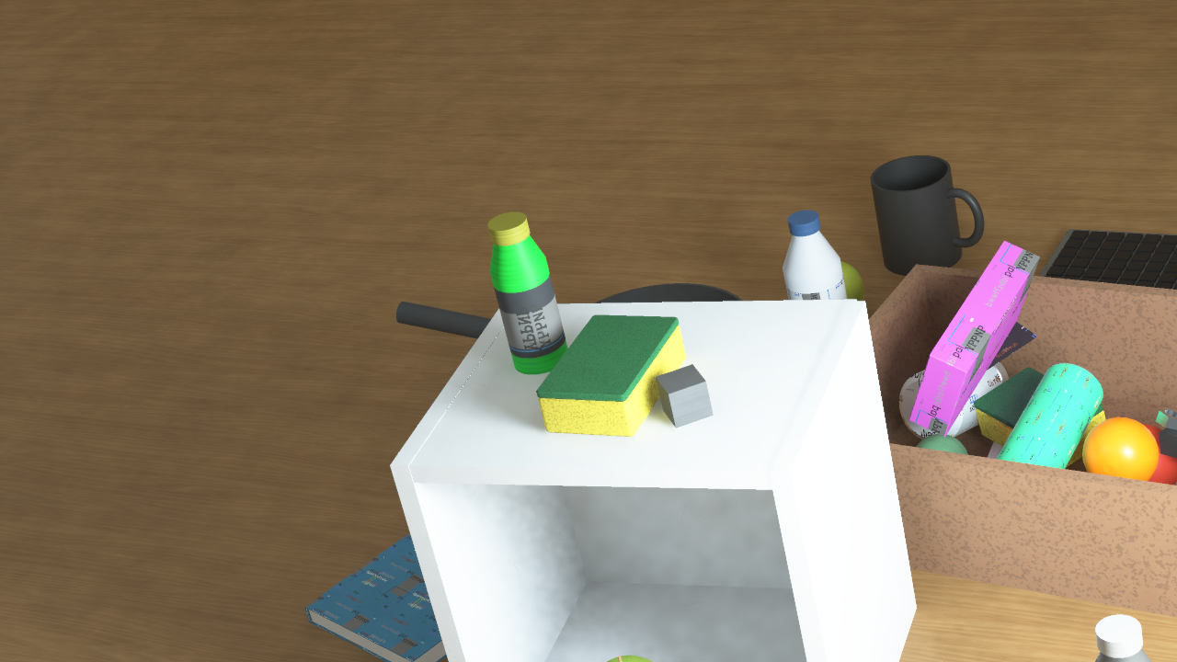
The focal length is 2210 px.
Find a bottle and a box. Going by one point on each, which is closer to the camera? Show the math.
Bottle: pixel (525, 296), depth ≈ 166.9 cm
Box: pixel (973, 338), depth ≈ 188.7 cm
Depths: 166.9 < 188.7
Closer: bottle
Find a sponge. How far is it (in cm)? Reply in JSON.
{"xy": [611, 375], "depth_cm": 160.3}
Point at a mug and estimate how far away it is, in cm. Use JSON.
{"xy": [920, 213], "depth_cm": 228.5}
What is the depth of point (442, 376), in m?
2.347
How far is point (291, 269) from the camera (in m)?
2.654
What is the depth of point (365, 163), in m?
2.888
